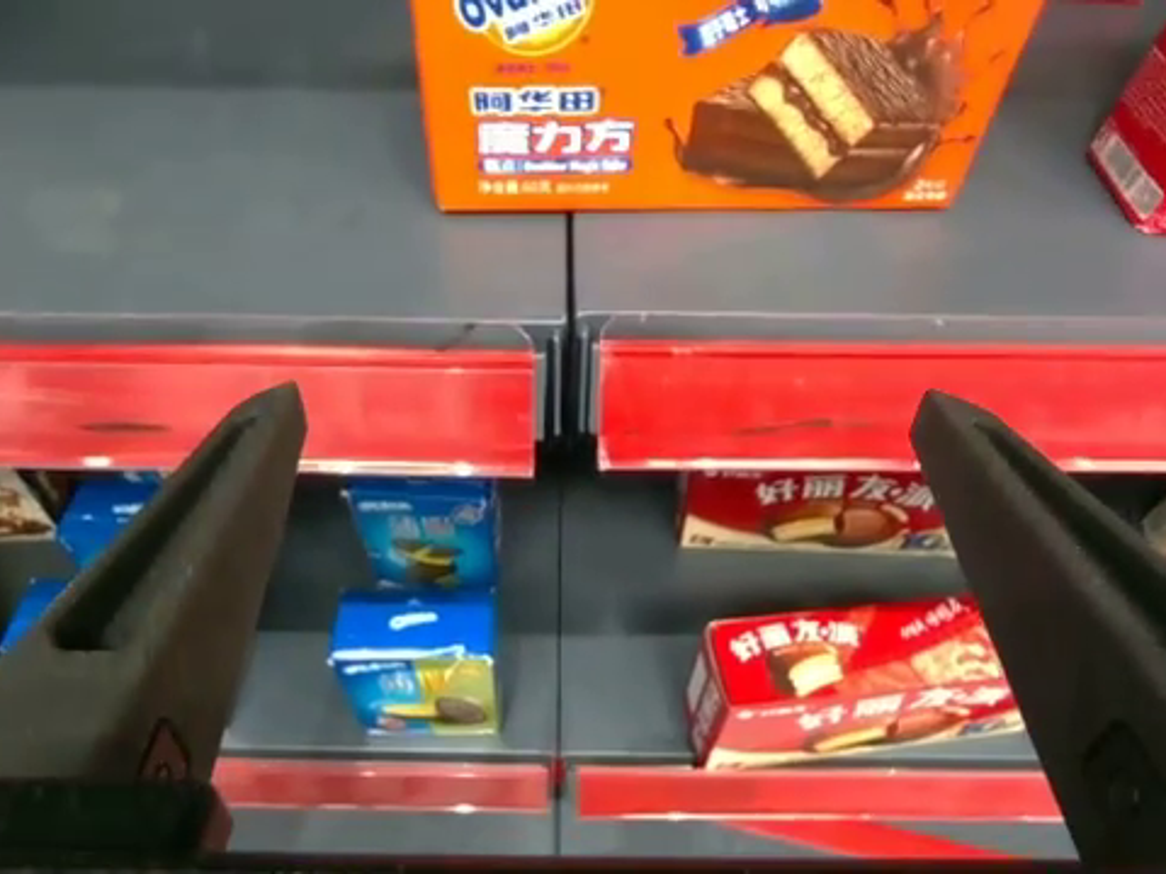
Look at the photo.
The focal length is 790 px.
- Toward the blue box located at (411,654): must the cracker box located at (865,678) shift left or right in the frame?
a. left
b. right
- a
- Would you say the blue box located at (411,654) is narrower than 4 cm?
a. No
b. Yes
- a
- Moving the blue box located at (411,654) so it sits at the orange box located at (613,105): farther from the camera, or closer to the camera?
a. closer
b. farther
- a
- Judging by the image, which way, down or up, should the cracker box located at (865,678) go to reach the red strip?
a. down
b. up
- b
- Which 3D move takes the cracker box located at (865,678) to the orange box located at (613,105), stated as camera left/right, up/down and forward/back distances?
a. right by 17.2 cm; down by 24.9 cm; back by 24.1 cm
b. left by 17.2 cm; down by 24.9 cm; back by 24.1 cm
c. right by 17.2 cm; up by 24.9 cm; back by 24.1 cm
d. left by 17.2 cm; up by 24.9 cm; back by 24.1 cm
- d
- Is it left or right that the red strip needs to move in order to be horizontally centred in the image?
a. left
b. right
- a
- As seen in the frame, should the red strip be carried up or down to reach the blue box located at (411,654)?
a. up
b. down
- b
